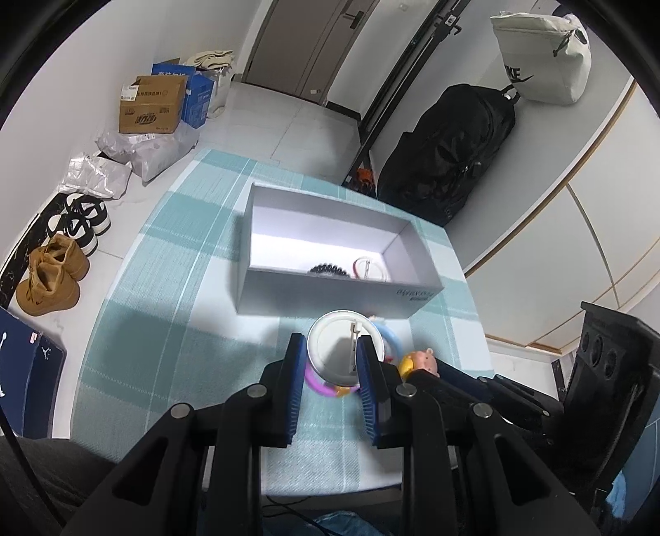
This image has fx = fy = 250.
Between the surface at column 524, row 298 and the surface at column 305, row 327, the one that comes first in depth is the surface at column 305, row 327.
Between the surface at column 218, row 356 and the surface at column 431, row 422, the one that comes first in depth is the surface at column 431, row 422.
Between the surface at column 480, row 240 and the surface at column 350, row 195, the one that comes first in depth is the surface at column 350, row 195.
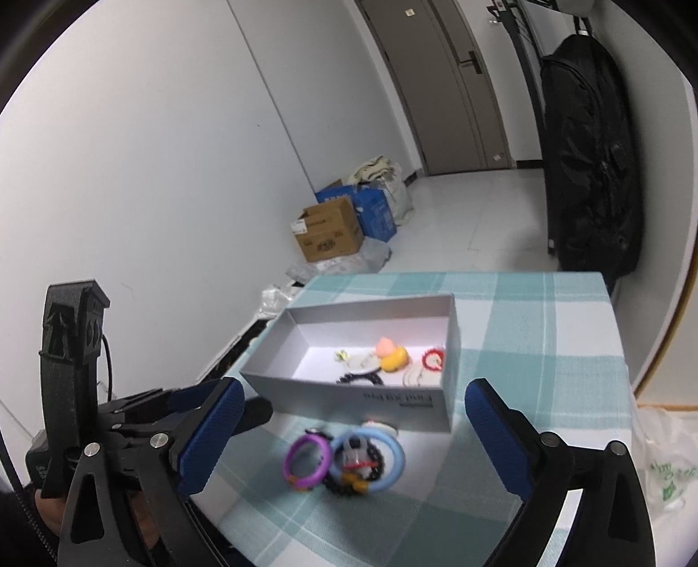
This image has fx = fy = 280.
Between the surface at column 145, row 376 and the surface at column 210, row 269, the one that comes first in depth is the surface at column 145, row 376.
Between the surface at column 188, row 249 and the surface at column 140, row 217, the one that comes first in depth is the surface at column 140, row 217.
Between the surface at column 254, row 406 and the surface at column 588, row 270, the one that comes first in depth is the surface at column 254, row 406.
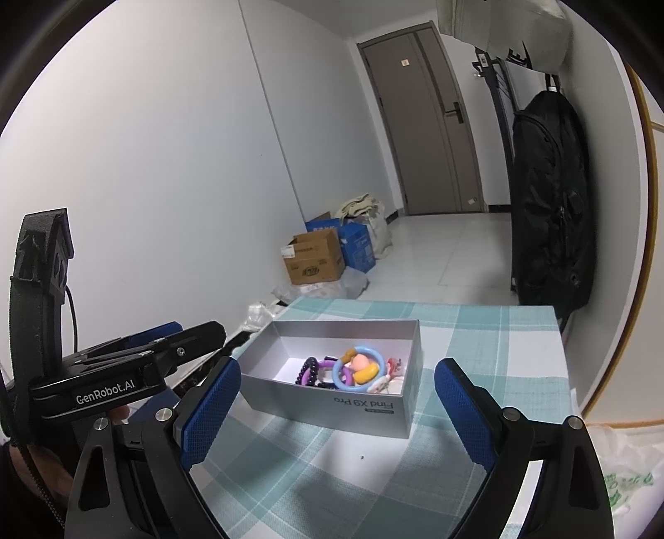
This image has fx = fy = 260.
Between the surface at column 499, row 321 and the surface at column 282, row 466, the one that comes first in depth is the surface at column 282, row 466.
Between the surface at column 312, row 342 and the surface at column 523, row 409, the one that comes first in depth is the surface at column 523, row 409.
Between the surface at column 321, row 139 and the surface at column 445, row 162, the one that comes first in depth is the surface at column 321, row 139.
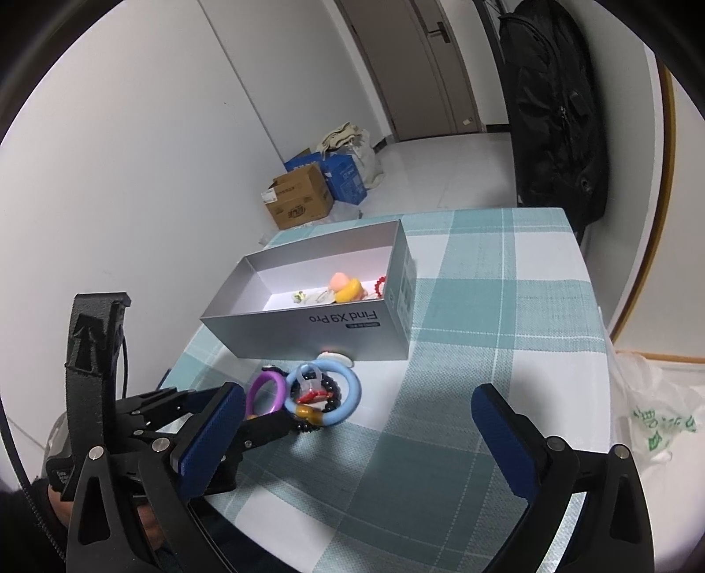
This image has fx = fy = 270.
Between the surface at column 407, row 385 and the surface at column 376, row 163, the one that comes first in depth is the surface at column 407, row 385.
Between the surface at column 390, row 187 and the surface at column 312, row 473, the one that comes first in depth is the surface at column 312, row 473.
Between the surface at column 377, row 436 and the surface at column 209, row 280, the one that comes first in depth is the surface at column 377, row 436.
